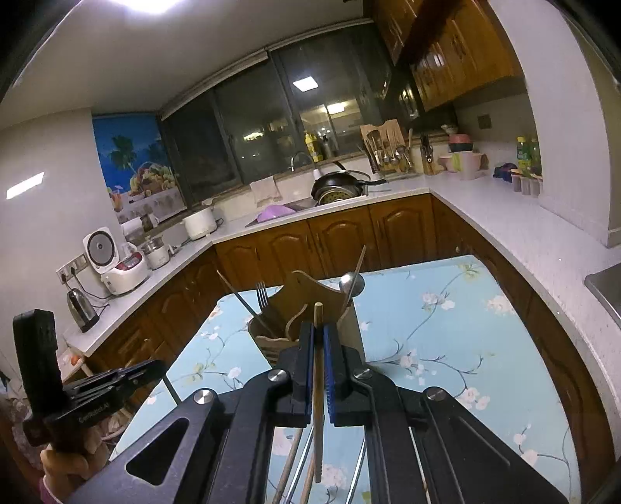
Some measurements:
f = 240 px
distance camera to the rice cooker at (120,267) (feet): 3
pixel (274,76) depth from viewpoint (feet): 5
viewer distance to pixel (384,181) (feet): 4
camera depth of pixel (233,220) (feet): 7
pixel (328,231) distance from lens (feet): 4
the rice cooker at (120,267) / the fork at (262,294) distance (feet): 4
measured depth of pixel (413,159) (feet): 5
